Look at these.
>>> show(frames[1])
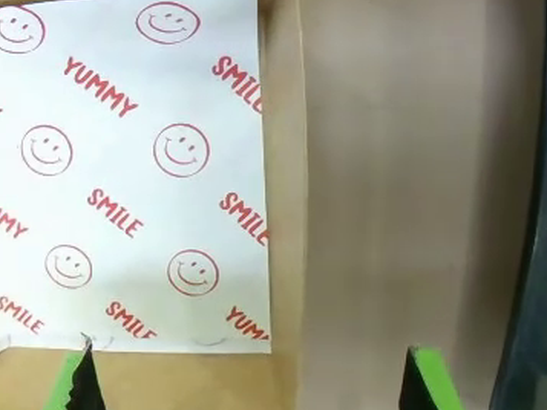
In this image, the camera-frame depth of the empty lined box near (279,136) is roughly 17.0 centimeters.
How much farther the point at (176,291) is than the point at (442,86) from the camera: 2.6 centimeters.
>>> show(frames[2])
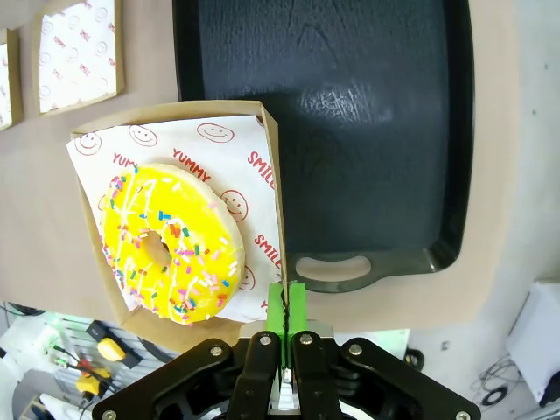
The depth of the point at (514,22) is 23.8 centimeters.
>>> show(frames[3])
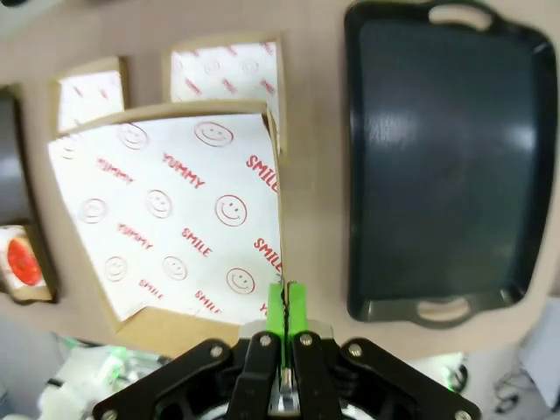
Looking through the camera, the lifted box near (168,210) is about 15.6 centimeters away.
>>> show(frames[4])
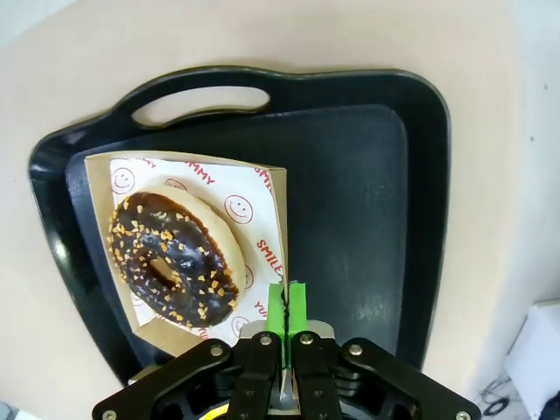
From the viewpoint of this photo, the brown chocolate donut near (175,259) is 15.1 centimeters away.
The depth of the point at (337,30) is 16.7 centimeters.
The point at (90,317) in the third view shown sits 48.8 centimeters from the camera.
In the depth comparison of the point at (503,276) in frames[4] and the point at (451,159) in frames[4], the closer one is the point at (451,159) in frames[4].
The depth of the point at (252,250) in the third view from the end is 15.7 centimeters.
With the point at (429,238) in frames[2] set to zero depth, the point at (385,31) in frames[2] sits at -7.9 centimeters.
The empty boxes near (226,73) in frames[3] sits 32.9 centimeters from the camera.
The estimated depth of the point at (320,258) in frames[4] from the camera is 22.0 centimeters.
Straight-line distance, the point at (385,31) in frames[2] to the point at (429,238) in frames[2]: 23.1 centimeters.
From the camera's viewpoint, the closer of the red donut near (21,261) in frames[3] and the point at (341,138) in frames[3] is the point at (341,138) in frames[3].
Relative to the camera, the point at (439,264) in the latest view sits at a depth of 19.0 centimeters.
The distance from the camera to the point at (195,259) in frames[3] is 16.5 centimeters.
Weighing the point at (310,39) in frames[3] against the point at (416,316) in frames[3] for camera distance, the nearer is the point at (310,39) in frames[3].
